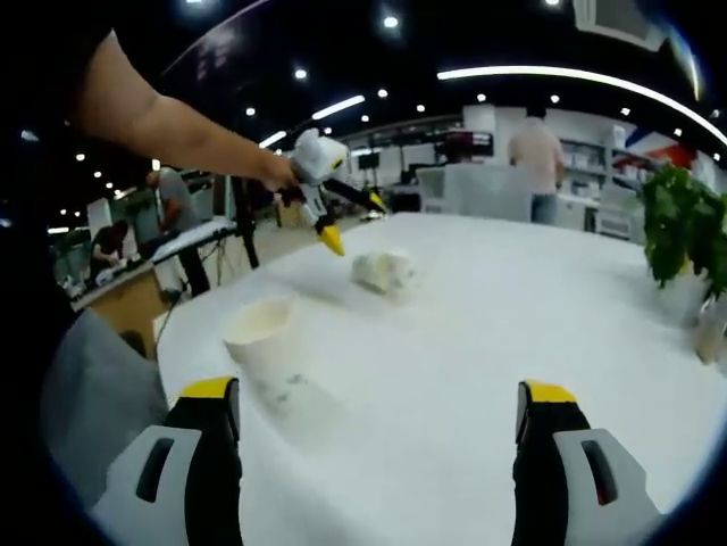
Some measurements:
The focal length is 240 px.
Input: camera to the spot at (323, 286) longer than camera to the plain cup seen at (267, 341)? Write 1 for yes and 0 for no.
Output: 1
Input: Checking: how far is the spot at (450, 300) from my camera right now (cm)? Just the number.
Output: 39.4
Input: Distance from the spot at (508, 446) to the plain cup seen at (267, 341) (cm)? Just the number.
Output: 22.8
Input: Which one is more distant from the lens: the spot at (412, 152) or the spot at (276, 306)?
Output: spot at (412, 152)
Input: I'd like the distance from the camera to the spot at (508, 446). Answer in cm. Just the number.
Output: 14.8
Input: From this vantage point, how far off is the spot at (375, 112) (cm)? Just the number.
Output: 491.4
